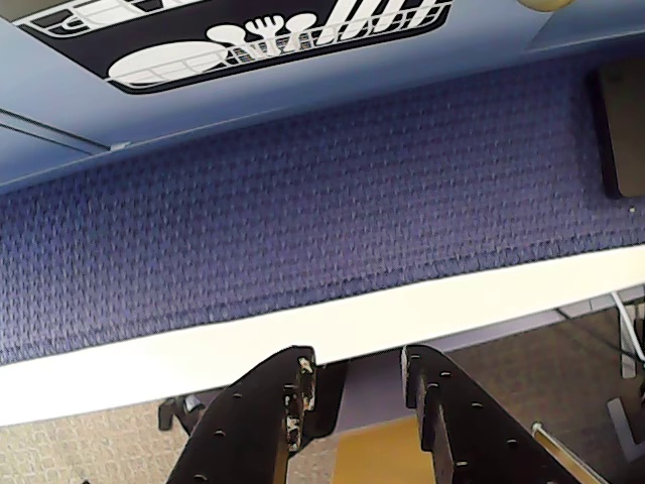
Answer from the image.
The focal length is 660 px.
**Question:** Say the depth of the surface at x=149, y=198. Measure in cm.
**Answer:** 26.5

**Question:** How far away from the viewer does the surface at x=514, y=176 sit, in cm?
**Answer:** 26.1

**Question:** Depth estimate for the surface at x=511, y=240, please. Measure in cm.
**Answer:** 26.4

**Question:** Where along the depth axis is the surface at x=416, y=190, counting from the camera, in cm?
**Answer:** 26.2

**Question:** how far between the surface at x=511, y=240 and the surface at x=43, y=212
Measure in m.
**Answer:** 0.193

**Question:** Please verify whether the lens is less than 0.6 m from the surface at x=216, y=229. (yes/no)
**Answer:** yes

